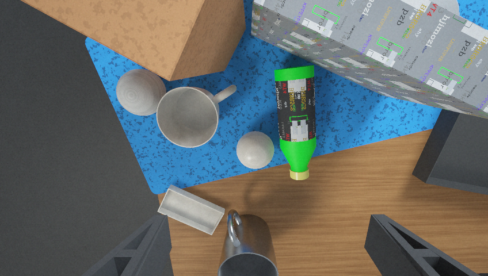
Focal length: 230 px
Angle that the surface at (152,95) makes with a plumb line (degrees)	42°
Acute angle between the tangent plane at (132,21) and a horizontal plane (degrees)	0°
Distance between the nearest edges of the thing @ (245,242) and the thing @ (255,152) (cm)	8.2 centimeters
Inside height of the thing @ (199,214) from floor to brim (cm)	1.3 centimeters
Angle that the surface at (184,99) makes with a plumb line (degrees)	90°
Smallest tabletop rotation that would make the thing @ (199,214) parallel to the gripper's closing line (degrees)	28°
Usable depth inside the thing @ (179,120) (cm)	6.2 centimeters
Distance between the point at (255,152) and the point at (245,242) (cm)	14.6 centimeters
